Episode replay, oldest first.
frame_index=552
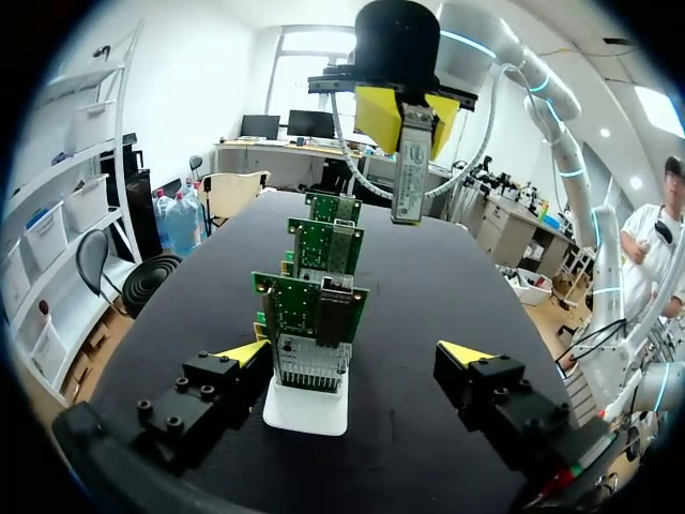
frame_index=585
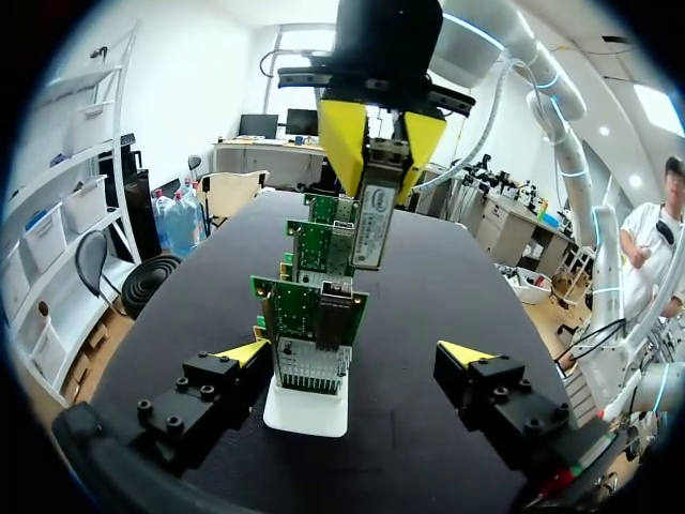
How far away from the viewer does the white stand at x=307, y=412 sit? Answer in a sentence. It's roughly 0.18 m from the lens.
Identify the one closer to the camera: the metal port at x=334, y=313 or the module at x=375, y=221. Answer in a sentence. The module is the nearer one.
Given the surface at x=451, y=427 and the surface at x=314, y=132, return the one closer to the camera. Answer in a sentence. I'd say the surface at x=451, y=427.
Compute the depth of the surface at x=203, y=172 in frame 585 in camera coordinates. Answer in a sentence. It's about 2.14 m away.
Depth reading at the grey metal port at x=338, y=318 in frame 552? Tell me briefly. Roughly 0.12 m from the viewpoint.
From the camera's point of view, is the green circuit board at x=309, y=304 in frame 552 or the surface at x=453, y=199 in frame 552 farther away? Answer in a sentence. I'd go with the surface at x=453, y=199 in frame 552.
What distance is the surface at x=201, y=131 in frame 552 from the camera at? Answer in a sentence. The depth is 1.80 m.
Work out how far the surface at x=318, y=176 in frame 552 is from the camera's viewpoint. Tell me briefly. About 2.85 m.
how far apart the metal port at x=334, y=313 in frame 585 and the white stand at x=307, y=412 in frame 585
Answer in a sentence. I'd say 0.14 m.
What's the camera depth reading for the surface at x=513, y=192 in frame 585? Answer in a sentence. The camera is 2.28 m from the surface at x=513, y=192 in frame 585.
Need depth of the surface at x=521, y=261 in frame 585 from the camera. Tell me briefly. Maybe 1.87 m.
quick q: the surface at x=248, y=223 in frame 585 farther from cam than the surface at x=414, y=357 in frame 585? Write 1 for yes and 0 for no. 1
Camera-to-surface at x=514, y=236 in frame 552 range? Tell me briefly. Depth: 1.62 m.
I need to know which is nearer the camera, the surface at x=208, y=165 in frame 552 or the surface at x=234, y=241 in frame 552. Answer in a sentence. The surface at x=234, y=241 in frame 552 is closest.
